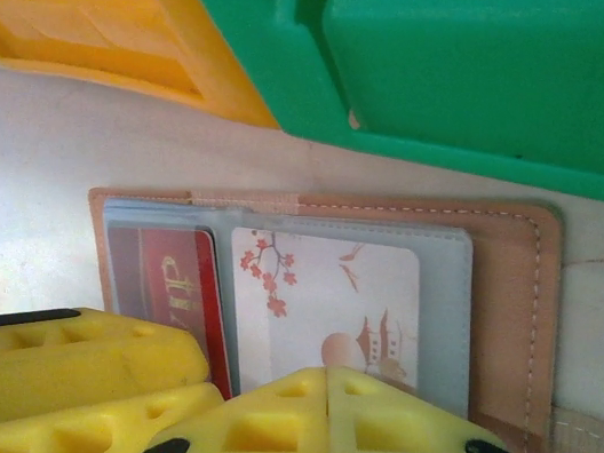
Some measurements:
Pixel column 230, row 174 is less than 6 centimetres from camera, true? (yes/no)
no
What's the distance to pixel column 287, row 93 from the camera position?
6.4 centimetres
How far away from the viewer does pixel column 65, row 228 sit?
20.3 centimetres
